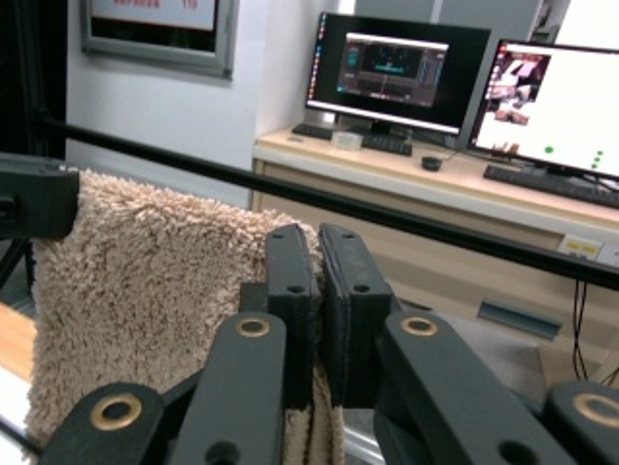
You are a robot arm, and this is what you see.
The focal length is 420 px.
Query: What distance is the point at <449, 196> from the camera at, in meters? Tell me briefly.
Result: Estimated at 1.21 m.
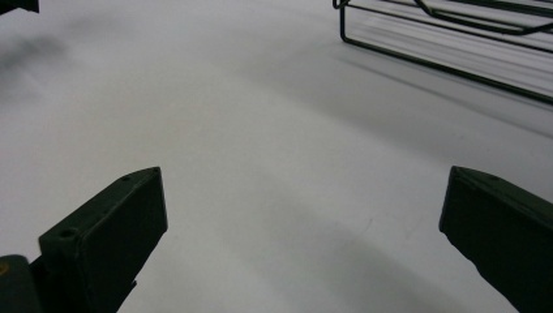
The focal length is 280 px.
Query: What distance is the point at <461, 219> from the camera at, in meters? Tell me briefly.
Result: Estimated at 0.08 m.
